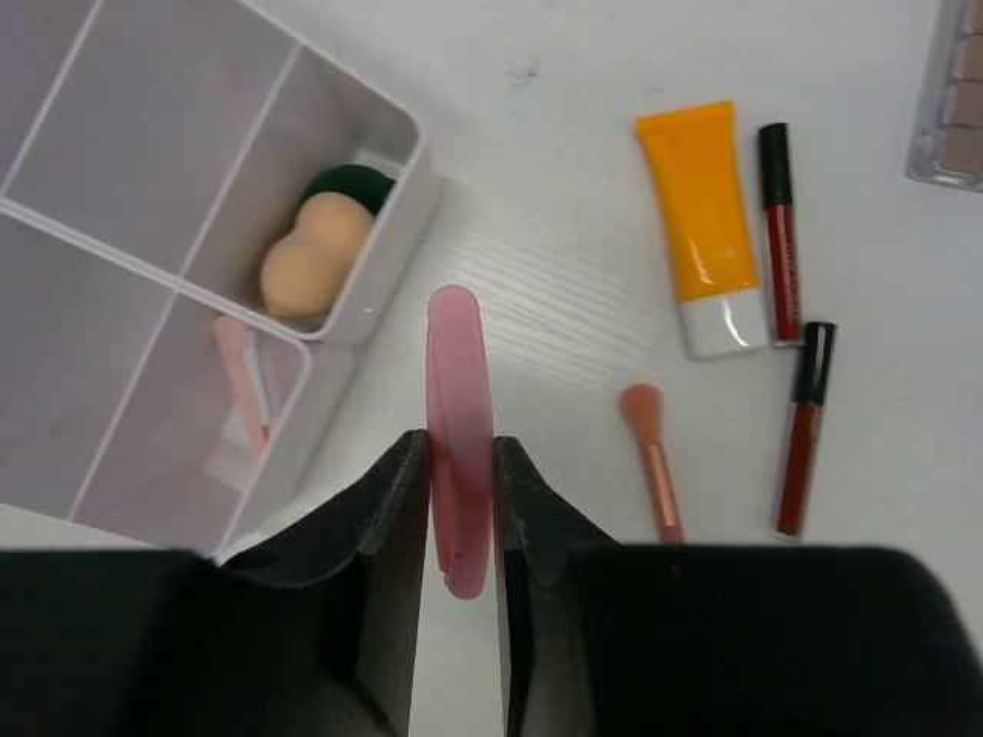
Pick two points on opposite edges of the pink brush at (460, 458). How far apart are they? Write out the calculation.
True size ≈ 7.9 cm
Edge pixels: (456, 287), (465, 597)
Size in the image = √((465 − 456)² + (597 − 287)²) = 310 px
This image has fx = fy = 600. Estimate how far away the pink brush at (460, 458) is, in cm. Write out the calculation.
Depth = focal length × true size ÷ size in the image = 600 × 7.9 ÷ 310 = 15.3 cm
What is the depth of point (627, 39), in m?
0.283
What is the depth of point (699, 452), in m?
0.286
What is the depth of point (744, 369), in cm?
28.4
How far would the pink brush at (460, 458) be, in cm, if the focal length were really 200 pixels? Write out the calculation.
Depth = focal length × true size ÷ size in the image = 200 × 7.9 ÷ 310 = 5.1 cm
